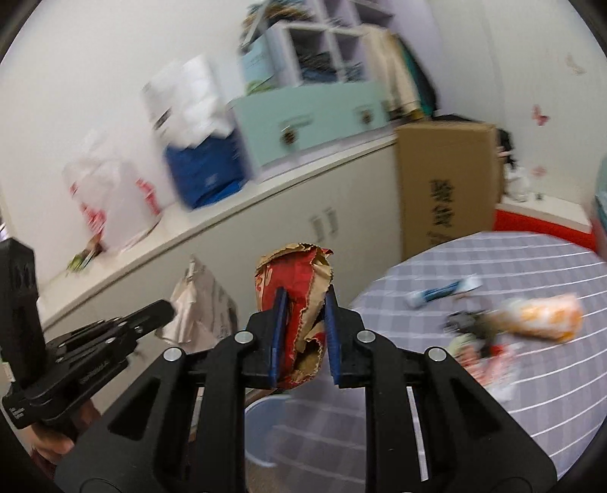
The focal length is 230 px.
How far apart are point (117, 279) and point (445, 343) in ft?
2.144

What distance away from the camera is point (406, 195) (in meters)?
1.034

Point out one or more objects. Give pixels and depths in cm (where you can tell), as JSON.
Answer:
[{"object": "red bag", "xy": [299, 303], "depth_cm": 10.3}, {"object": "checked counter", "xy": [511, 273]}, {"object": "bin", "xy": [265, 428]}]

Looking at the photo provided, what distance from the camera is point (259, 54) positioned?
709 mm

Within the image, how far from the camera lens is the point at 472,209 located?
2.589 ft

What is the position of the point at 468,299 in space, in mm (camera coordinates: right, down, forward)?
(210, 85, 237)

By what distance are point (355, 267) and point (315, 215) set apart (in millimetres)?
345

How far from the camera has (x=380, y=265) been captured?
1114 mm

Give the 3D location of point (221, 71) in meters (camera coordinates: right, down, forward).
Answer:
(-0.384, -0.748, 0.849)

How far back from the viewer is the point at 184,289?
0.186 m

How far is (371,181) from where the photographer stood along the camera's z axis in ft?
3.021

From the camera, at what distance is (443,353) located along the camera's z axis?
63 millimetres

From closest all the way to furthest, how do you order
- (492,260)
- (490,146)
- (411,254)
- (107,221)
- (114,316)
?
(492,260)
(114,316)
(107,221)
(490,146)
(411,254)

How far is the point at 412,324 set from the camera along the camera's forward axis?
0.237 meters

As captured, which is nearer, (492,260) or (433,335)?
(433,335)

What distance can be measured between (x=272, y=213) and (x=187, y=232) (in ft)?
0.820

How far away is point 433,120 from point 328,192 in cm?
85.6

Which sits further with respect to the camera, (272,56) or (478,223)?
(478,223)
